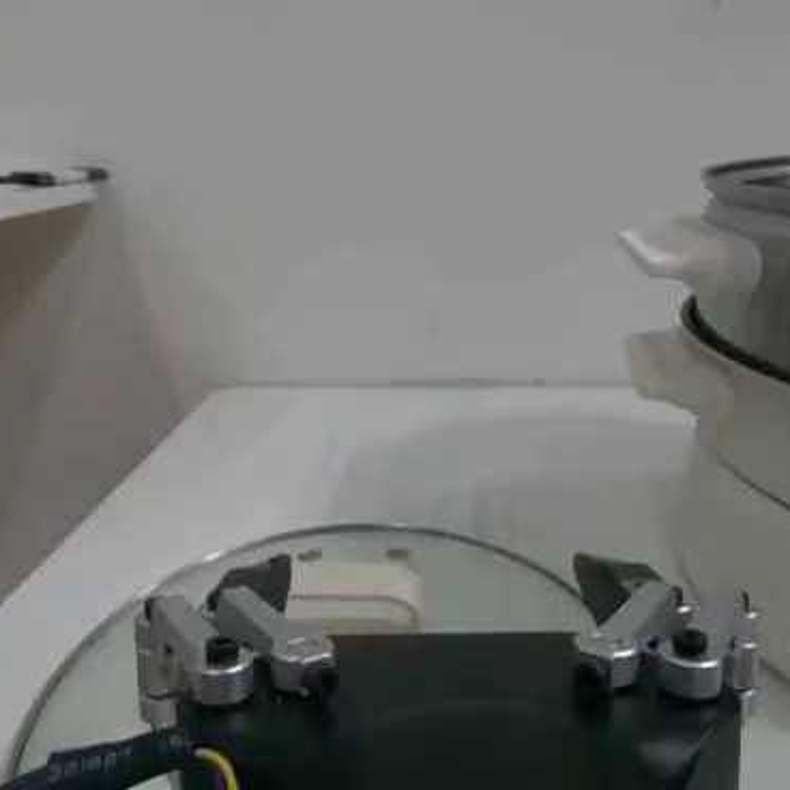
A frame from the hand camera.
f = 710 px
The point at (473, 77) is 28.0cm above the table.
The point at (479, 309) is 7.8cm above the table.
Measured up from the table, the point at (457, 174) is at 20.2cm.
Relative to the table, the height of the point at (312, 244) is 14.6cm.
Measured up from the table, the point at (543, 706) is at 15.0cm.
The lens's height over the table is 24.7cm.
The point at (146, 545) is 0.0cm above the table.
